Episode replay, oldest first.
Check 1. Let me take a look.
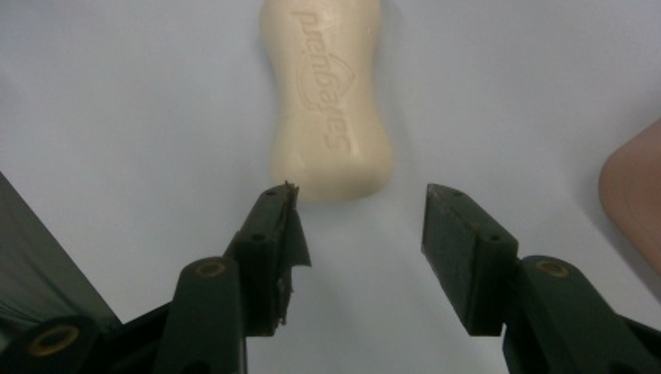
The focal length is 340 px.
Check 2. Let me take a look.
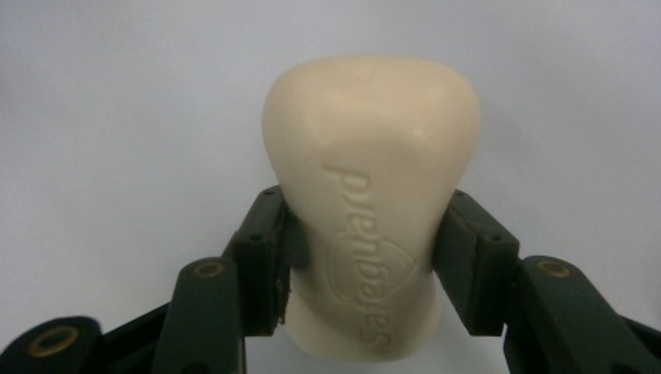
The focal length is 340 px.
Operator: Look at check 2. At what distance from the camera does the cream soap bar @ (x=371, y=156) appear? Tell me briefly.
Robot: Looks like 7.0cm.
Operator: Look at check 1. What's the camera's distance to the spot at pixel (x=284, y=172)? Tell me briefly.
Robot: Roughly 13.2cm from the viewpoint.
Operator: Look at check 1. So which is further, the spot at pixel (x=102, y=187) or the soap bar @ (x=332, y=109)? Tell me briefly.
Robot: That would be the spot at pixel (x=102, y=187).
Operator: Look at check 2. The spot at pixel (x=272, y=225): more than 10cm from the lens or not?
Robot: nope
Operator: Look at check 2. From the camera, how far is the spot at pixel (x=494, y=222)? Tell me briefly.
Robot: Somewhere near 7.6cm.
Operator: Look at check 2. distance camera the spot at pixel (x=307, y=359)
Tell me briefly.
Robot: Depth: 12.3cm.
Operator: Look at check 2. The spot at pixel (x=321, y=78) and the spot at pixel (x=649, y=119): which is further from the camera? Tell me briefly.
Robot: The spot at pixel (x=649, y=119) is the more distant one.
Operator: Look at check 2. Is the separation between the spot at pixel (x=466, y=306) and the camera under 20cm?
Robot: yep
